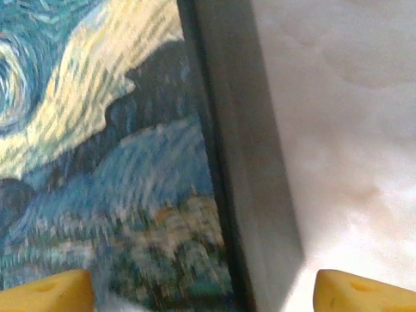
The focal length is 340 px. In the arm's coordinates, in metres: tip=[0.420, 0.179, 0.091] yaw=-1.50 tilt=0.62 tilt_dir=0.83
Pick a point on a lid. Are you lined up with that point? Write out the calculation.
Lid: pixel (80, 164)
Spot straight below the gripper: (203, 286)
Error right in the image ≈ -0.036 m
Error up in the image ≈ 0.034 m
Image right, in the arm's axes = (cos(yaw), sin(yaw)) = (cos(-1.50), sin(-1.50)) = (0.071, -0.997)
Image up, in the arm's axes = (-sin(yaw), cos(yaw)) = (0.997, 0.071)
Move = error right × image right + error up × image up = -0.036 × (0.071, -0.997) + 0.034 × (0.997, 0.071) = (0.031, 0.038) m
Target = tip + move = (0.420, 0.179) + (0.031, 0.038) = (0.451, 0.217) m
Distance to move = √(0.031² + 0.038²) = 0.049 m
Lined up (within 0.02 m)? 0.049 ≥ 0.02, so no
